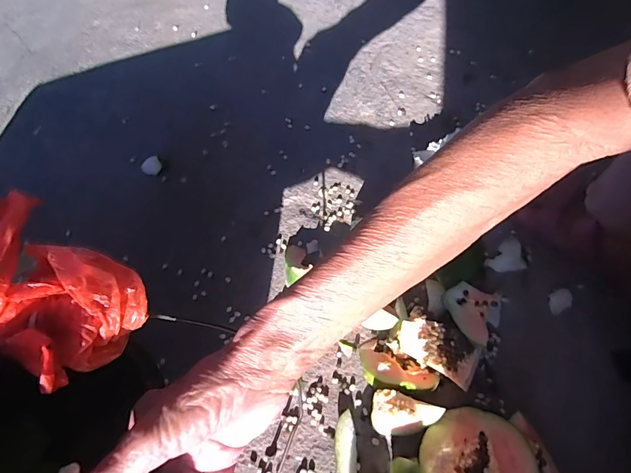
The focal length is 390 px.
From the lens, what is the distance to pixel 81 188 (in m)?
0.551

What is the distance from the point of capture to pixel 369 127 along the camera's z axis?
59.7 centimetres

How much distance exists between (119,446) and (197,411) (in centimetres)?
3.7

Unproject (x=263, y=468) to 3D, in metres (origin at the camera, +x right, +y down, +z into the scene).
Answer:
(-0.055, 0.245, 0.409)

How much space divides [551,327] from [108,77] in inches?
29.12

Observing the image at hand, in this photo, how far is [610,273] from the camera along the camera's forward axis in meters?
0.449

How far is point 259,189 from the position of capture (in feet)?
1.796

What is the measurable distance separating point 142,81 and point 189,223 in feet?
0.913

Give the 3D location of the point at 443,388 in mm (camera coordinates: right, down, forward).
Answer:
(143, 170, 432)

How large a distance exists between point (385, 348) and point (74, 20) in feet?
2.499

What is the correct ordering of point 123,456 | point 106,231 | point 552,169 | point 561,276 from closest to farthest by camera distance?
1. point 123,456
2. point 552,169
3. point 561,276
4. point 106,231

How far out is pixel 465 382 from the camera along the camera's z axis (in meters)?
0.397

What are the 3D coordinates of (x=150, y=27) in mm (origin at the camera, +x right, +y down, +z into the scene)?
(-294, -374, 692)

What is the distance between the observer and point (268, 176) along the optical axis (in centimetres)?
55.4

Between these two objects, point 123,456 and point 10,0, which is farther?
point 10,0

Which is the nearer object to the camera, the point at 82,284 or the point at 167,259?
the point at 82,284

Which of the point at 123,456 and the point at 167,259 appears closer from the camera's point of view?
the point at 123,456

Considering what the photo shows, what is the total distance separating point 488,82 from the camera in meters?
0.612

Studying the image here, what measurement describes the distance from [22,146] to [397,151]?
556 millimetres

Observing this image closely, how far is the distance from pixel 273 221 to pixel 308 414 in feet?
0.799

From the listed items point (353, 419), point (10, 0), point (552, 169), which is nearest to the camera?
point (552, 169)

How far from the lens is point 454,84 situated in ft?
2.027

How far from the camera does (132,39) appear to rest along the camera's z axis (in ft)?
2.223
